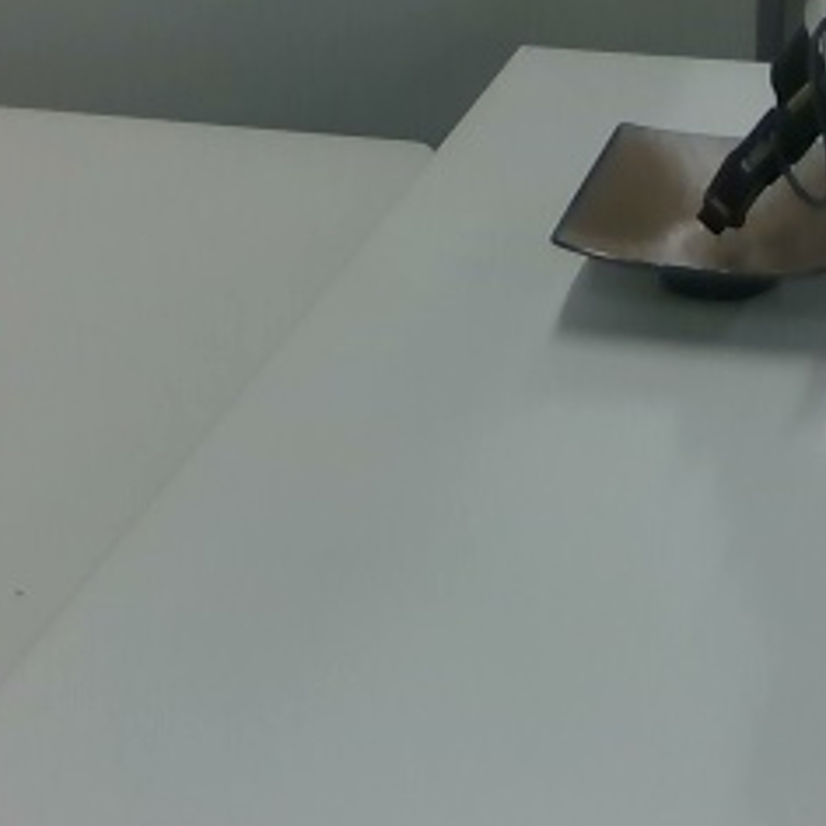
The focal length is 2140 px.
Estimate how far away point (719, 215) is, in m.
1.503
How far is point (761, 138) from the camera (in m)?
1.427
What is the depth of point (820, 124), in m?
1.403
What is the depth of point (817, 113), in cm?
139.7
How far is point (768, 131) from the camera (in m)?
1.423
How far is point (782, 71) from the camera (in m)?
1.403
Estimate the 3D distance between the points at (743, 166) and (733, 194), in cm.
4.7
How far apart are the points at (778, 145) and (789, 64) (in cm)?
5.4
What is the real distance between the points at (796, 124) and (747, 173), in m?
0.044
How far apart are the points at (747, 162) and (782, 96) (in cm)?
4.8
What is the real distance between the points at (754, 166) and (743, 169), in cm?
0.7
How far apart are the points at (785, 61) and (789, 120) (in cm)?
3.8
